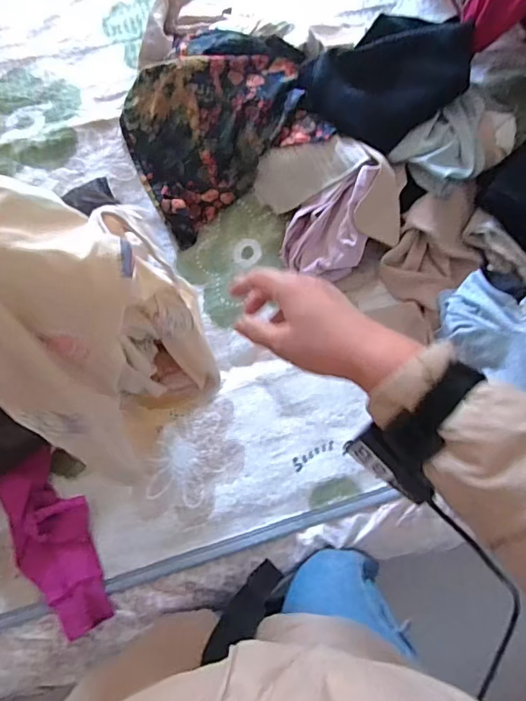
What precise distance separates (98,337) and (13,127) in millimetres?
873

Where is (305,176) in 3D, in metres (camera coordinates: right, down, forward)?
(0.077, -0.318, 0.908)

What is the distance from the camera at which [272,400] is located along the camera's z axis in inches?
34.89

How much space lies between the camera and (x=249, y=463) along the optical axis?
33.84 inches

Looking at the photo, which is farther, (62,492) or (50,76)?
(50,76)

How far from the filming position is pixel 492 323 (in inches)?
32.27

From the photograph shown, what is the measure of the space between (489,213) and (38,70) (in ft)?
3.104

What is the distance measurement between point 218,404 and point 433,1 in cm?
100.0

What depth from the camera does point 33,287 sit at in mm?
292

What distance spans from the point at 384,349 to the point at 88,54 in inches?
40.60

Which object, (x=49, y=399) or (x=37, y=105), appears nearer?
(x=49, y=399)

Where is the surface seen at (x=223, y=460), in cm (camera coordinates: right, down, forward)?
(-6.9, 19.2, 86.7)

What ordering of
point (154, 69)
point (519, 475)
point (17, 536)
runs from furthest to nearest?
point (154, 69), point (17, 536), point (519, 475)

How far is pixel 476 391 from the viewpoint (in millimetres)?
318

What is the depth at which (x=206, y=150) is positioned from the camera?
911mm

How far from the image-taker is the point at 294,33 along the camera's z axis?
89.7cm

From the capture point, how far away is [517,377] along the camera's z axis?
79.6cm

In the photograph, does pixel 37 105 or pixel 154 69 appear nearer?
pixel 154 69

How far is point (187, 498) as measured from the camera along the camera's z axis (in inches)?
33.55

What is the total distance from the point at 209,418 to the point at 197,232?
0.353 metres

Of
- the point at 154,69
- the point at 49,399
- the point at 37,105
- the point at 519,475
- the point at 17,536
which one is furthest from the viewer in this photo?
the point at 37,105

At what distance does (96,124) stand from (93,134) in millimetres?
20

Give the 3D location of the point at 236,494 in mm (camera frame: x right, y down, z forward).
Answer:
(-45, 245, 845)
